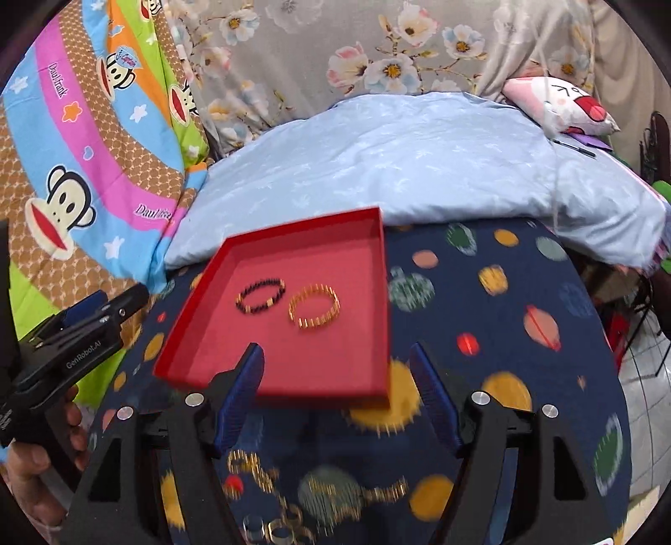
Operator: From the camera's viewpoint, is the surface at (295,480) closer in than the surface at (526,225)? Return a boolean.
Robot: True
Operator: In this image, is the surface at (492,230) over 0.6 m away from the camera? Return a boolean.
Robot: False
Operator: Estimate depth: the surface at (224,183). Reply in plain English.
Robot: The surface at (224,183) sits about 0.641 m away.
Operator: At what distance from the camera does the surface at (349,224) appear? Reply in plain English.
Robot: I'd estimate 0.342 m.
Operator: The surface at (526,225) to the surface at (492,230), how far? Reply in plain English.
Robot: It's about 0.064 m.
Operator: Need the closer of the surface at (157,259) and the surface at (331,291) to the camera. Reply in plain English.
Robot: The closer one is the surface at (331,291).
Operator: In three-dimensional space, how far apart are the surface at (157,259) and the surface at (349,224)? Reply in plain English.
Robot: They're about 0.391 m apart.
